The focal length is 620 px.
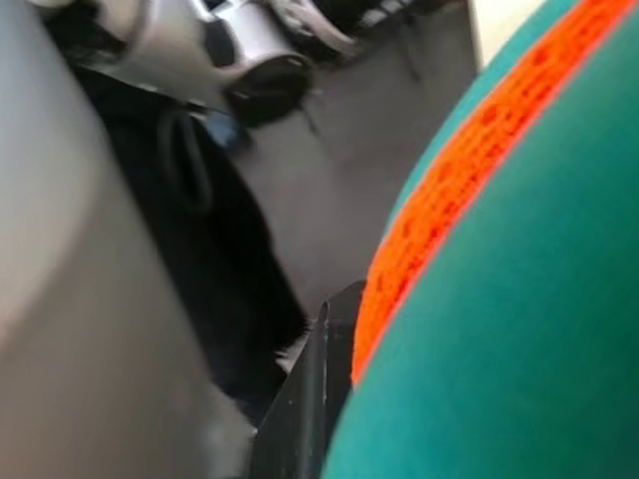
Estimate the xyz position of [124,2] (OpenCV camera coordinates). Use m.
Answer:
(-0.104, -0.127, 0.336)

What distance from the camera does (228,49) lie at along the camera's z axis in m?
0.382

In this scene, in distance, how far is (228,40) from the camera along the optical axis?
38.1cm

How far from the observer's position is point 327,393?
0.066m

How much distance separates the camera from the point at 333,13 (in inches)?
14.94

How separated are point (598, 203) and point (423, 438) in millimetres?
24

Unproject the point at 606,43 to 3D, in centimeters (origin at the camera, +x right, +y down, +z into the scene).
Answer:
(2.3, -1.6, 4.9)

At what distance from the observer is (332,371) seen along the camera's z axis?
6.7 centimetres

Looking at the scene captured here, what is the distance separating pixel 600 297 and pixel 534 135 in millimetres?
15

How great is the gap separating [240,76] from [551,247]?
0.364 metres

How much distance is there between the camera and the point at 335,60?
40.7cm

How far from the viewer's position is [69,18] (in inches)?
12.74

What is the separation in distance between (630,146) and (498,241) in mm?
12

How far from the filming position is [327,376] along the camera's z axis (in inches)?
2.65

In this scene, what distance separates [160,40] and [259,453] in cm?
32.7

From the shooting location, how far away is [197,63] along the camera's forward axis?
37.9 centimetres

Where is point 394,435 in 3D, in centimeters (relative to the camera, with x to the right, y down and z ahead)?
(0.7, 1.7, 5.3)
